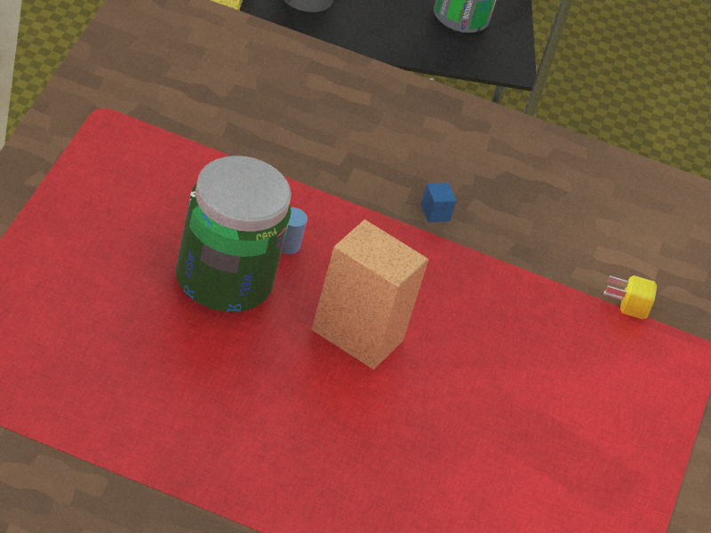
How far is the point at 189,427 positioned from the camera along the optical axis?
1696mm

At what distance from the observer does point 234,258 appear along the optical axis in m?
1.74

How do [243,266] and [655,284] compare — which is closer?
[243,266]

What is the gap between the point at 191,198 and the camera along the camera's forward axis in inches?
68.79

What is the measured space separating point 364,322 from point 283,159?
0.24 meters

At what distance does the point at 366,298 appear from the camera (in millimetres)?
1738

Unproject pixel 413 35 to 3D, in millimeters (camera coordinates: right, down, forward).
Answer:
(78, -308, 2976)

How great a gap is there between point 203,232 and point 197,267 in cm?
3.9

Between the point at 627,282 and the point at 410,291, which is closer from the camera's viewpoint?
the point at 410,291

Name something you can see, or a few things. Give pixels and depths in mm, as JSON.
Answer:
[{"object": "charger", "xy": [633, 295], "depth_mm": 1862}, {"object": "block", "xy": [438, 202], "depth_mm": 1899}]

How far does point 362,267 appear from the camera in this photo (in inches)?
67.83

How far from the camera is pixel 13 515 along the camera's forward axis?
5.264ft

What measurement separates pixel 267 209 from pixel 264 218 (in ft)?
0.03

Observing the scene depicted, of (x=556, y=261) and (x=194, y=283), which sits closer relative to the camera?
(x=194, y=283)

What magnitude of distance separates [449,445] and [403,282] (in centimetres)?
13.4

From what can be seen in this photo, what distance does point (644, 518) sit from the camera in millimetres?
1723

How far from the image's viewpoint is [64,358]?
1.72m

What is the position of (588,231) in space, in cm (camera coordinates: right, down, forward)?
(20.4, -3.1, 194.8)
